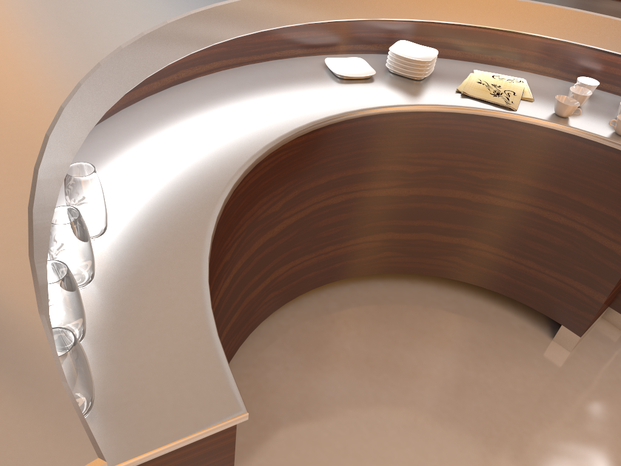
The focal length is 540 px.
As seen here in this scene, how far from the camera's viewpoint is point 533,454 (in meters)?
1.69

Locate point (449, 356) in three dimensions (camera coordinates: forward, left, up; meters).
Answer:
(1.96, -0.50, -0.45)

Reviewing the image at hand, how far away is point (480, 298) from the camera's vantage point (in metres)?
2.22

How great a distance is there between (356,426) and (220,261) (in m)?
0.75

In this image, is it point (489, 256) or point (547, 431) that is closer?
point (547, 431)

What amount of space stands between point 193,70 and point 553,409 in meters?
1.61

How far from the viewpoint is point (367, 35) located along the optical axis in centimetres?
189

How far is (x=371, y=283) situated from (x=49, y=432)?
72.4 inches

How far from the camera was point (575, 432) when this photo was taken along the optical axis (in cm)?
177

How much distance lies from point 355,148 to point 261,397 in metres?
0.85

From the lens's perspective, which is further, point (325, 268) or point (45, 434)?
point (325, 268)

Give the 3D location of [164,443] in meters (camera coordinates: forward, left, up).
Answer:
(0.72, 0.20, -0.28)

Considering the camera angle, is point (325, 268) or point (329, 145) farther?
point (325, 268)

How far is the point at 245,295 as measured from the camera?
1.63m

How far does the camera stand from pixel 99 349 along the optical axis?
828 millimetres

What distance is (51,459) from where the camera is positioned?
1.35 ft

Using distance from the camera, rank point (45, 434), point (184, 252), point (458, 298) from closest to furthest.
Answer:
1. point (45, 434)
2. point (184, 252)
3. point (458, 298)

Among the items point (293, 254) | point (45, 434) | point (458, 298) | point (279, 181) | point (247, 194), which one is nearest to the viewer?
point (45, 434)

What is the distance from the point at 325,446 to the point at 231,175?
2.96ft

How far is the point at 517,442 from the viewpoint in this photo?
172 cm

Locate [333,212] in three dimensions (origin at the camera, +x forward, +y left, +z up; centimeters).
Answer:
(181, -8, 7)

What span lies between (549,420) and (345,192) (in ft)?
3.35

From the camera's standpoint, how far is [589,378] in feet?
6.42
